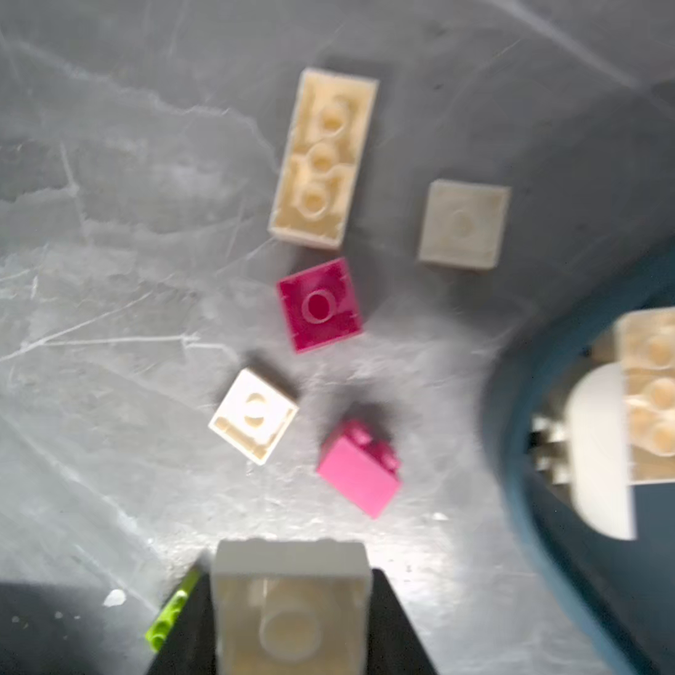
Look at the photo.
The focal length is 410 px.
**Question:** For my lab report, what is the width of the pink lego located at (319, 306)?
**Answer:** Something like 3.1 centimetres.

**Question:** I need the width of the cream white studded plastic brick located at (254, 414).
**Answer:** Close to 3.3 centimetres.

**Question:** Give me the depth of the pink lego located at (319, 306).
**Answer:** Roughly 18.3 centimetres.

**Question:** Please give distance of the pink lego located at (319, 306) from the cream white studded plastic brick located at (254, 414).
**Answer:** Around 5.8 centimetres, point to point.

**Question:** distance camera the cream white studded plastic brick located at (254, 414)
**Answer:** I'd say 19.8 centimetres.

